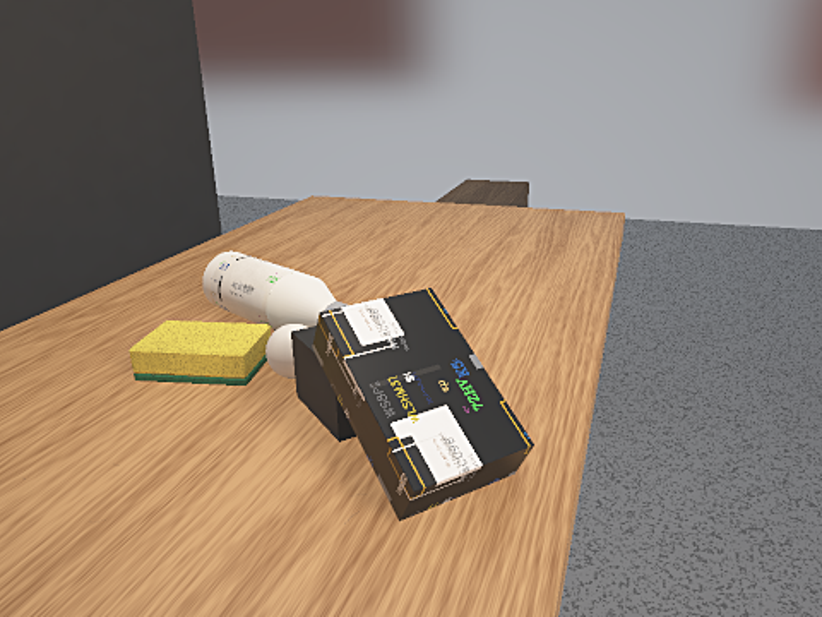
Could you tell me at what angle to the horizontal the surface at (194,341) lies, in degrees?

1

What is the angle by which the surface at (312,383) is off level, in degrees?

90

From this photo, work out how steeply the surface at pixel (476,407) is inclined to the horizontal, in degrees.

30

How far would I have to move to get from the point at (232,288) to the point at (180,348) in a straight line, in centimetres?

10.9

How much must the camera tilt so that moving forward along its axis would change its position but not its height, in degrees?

21

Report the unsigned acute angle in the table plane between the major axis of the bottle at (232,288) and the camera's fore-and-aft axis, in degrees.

46

